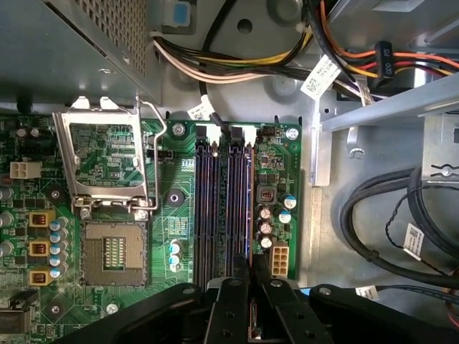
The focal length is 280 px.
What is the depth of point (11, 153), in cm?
17.4
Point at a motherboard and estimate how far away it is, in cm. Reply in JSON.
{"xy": [172, 187], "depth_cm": 18.0}
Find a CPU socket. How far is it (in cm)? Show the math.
Location: (111, 254)
Opposite edges: (82, 253), (145, 253)
Size in pixels = 145 - 82 = 63 px
Actual size ~ 4.0 cm
Distance from the camera = focal length * actual size / size in pixels = 280 * 4.0 / 63 = 17.8 cm
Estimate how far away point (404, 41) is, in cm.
16.1
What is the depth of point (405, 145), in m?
0.196
